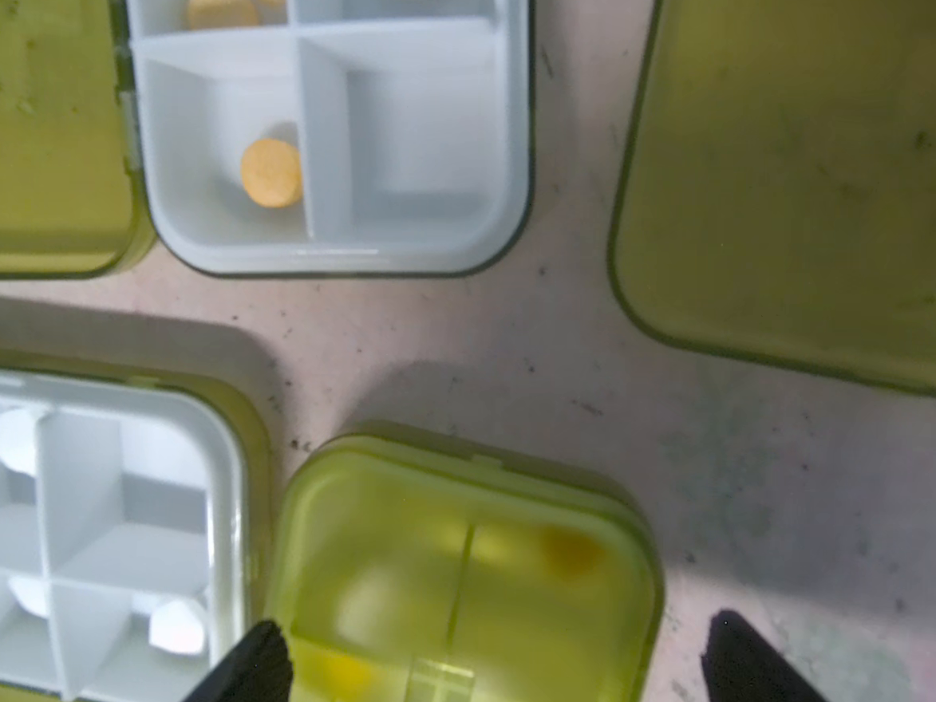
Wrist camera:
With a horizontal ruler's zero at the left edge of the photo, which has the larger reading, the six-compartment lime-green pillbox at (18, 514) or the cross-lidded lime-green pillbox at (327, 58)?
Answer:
The cross-lidded lime-green pillbox.
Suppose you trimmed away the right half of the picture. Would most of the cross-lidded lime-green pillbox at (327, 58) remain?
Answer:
Yes.
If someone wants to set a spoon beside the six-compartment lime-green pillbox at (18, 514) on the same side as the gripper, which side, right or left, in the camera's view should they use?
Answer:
Right.
